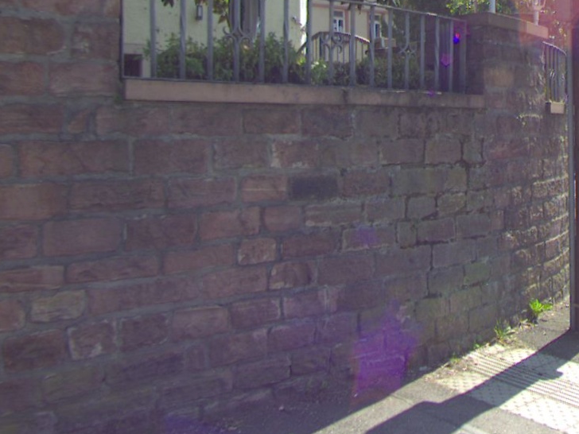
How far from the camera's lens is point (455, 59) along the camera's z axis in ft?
15.3

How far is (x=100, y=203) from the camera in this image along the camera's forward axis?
3441 mm

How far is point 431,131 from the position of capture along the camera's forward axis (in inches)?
173

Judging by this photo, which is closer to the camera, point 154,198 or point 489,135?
point 154,198

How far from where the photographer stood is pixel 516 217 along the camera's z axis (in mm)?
5046

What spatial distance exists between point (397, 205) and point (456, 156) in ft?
1.73

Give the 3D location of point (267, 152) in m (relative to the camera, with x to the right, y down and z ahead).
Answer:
(-0.10, -0.30, 3.83)

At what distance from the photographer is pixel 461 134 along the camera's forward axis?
15.1ft

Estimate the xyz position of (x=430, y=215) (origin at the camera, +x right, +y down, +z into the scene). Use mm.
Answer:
(803, -5, 4440)

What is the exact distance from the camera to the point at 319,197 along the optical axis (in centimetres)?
399

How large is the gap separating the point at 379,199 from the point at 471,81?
3.76 feet

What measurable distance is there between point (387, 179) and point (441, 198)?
439 millimetres

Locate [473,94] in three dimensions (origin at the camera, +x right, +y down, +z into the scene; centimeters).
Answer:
(111, -70, 460)

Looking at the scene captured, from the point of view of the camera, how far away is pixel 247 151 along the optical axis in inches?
148

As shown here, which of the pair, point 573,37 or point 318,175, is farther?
point 573,37

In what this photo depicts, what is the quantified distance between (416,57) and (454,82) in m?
0.31

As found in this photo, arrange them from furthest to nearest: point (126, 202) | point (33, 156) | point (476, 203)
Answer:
point (476, 203)
point (126, 202)
point (33, 156)

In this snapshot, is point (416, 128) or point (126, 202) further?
point (416, 128)

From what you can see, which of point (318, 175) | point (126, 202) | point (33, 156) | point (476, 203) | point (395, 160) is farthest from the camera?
point (476, 203)

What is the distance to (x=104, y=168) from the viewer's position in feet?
11.3

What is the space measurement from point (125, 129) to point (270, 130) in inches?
27.9

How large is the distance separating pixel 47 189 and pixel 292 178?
1119 mm

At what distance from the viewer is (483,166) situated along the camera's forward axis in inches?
186
